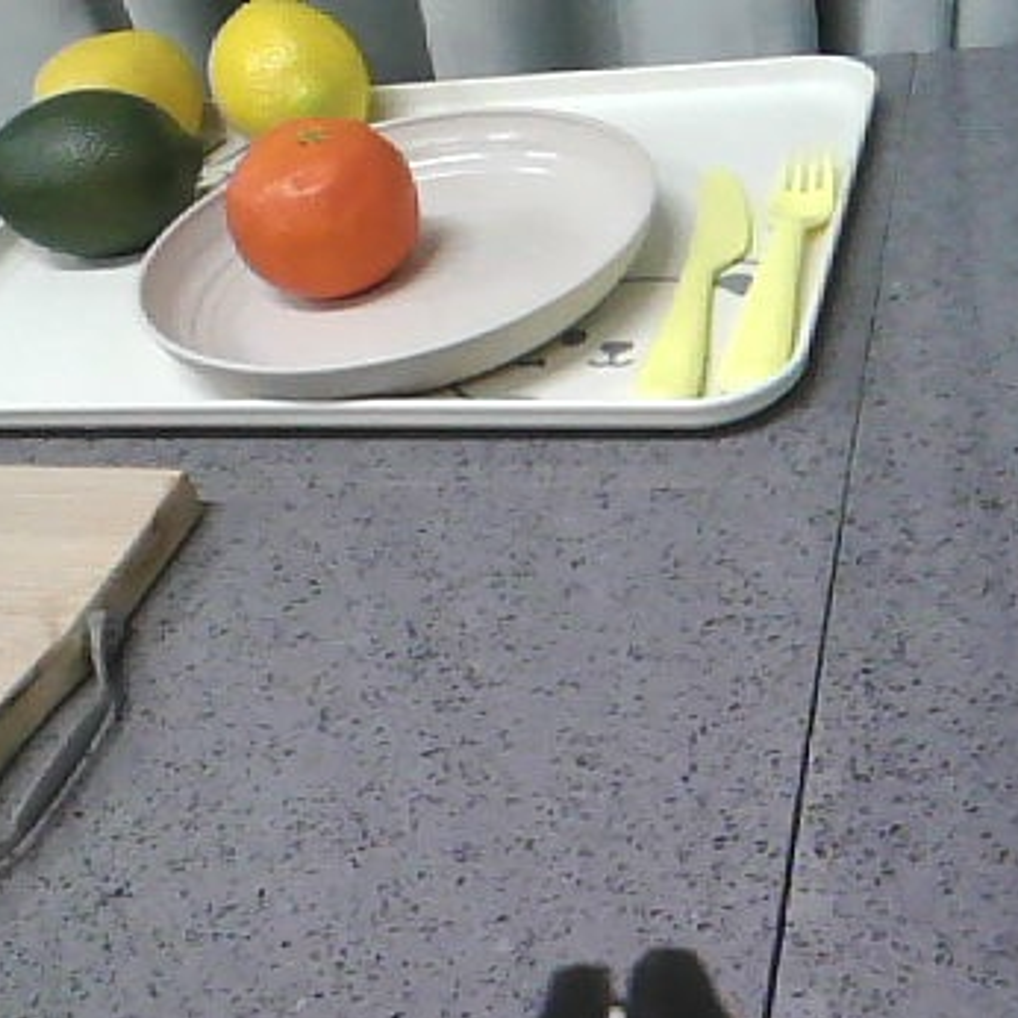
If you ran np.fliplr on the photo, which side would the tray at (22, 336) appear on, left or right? right
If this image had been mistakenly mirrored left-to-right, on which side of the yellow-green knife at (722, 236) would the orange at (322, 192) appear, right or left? right
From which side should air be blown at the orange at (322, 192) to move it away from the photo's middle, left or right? right
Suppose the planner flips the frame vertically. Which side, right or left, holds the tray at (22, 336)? left
